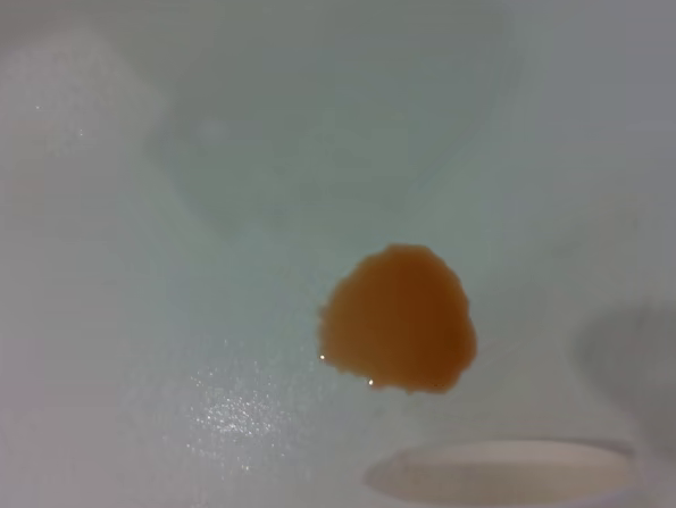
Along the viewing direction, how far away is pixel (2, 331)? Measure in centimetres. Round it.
25 cm
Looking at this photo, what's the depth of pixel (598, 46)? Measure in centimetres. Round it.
25 cm
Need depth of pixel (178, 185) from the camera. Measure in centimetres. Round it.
26 cm
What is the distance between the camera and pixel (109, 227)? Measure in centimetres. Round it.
26 cm
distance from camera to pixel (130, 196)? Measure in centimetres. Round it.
26 cm
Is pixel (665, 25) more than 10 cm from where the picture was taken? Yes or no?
yes
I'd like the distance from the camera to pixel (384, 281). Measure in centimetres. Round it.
25 cm
